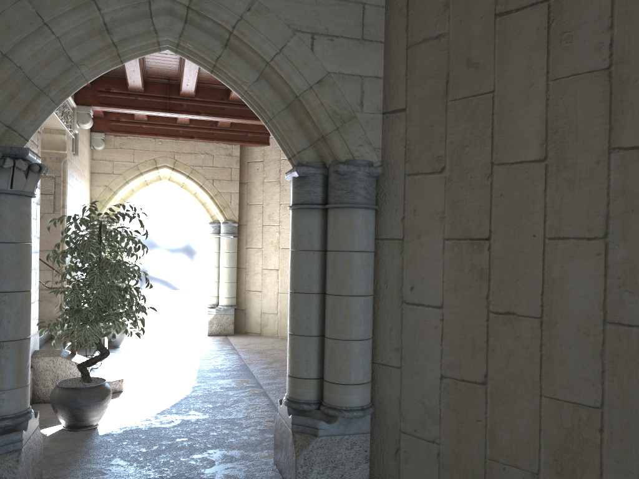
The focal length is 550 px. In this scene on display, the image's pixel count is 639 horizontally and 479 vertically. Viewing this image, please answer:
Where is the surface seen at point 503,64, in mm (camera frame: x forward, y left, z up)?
(2510, -837, 912)

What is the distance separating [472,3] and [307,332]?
183 centimetres

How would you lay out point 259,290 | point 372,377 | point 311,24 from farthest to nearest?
point 259,290 > point 372,377 > point 311,24

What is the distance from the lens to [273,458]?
3.43m

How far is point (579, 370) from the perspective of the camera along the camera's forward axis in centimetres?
226

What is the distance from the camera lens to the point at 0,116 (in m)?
2.58

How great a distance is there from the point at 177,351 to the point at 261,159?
3265mm

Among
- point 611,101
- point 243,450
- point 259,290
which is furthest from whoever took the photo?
point 259,290

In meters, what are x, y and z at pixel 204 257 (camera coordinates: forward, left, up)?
(10.23, 2.13, 0.15)

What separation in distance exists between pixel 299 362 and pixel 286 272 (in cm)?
537

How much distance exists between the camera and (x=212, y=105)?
267 inches

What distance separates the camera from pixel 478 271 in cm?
259

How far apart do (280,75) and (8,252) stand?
5.18ft

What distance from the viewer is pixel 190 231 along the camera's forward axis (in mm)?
10155

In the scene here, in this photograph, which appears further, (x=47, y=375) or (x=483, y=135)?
(x=47, y=375)

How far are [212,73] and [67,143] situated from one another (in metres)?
3.75

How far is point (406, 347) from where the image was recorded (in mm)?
2892

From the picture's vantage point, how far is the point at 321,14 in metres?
2.83

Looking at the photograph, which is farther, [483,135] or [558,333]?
[483,135]

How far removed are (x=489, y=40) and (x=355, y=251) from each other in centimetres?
123

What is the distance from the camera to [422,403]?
2.82 m

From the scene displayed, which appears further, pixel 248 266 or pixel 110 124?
pixel 248 266

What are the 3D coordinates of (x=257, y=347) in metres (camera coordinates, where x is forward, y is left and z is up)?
(7.47, 0.84, -1.12)
